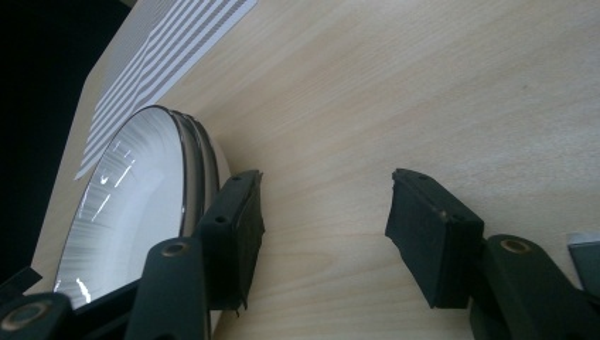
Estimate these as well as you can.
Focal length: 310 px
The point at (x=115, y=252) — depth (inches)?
About 9.5 inches.

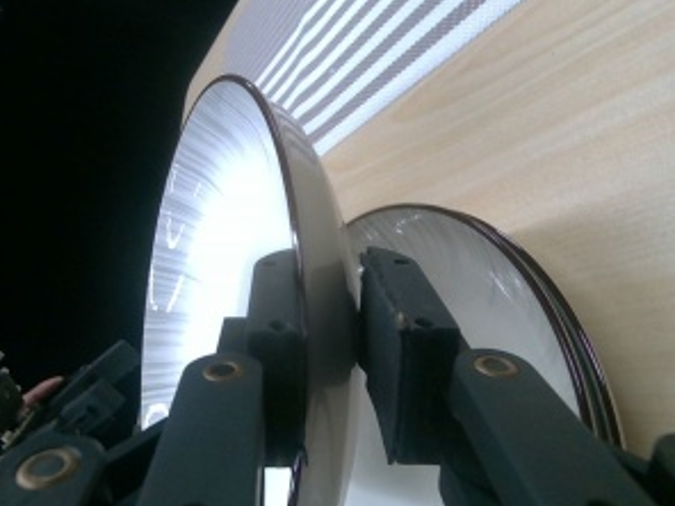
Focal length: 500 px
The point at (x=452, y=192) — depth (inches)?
About 9.4 inches.

